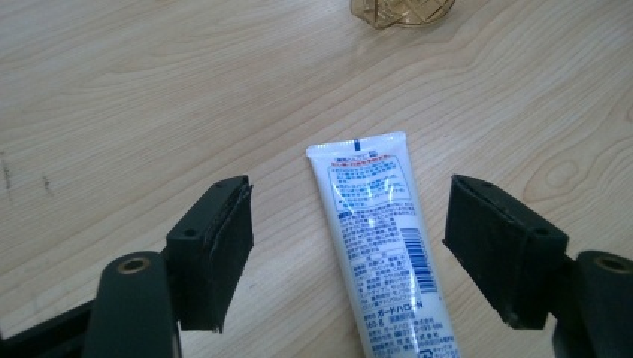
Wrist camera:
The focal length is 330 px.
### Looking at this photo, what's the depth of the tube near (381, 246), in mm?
Maybe 154 millimeters.

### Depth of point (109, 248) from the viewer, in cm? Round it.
It's roughly 18 centimeters from the lens.

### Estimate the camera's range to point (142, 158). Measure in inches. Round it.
8 inches.

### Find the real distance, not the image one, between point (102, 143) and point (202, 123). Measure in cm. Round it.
The distance is about 7 centimeters.

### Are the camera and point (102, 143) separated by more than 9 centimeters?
Yes

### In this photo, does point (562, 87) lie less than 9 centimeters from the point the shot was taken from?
No

